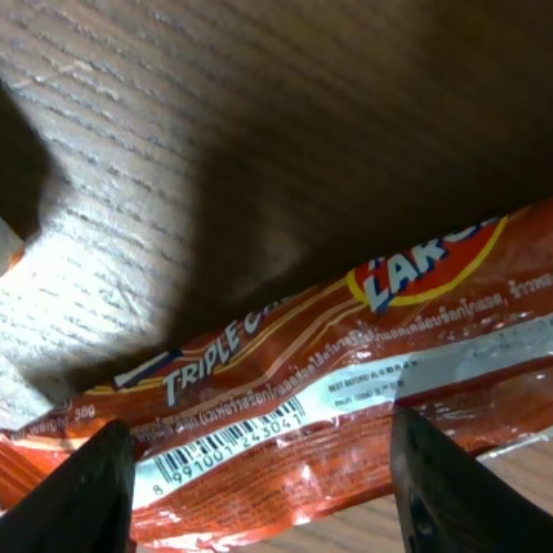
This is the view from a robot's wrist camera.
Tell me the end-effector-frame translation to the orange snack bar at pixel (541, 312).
Right by 2.0 in, then up by 1.1 in, then forward by 0.2 in.
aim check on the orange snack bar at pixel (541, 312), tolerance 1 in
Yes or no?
No.
